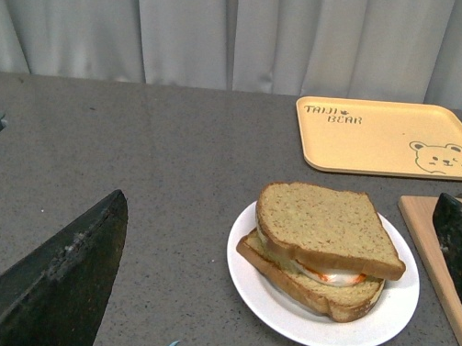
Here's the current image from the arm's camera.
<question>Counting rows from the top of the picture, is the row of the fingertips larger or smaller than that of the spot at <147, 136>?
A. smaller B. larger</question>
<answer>B</answer>
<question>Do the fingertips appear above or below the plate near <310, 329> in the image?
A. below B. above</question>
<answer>B</answer>
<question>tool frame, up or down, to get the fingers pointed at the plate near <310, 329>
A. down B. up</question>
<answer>A</answer>
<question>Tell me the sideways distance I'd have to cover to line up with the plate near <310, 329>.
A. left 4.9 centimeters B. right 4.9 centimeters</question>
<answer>B</answer>
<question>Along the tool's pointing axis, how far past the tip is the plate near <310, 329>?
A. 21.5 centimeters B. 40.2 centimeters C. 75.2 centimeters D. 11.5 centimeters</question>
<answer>D</answer>
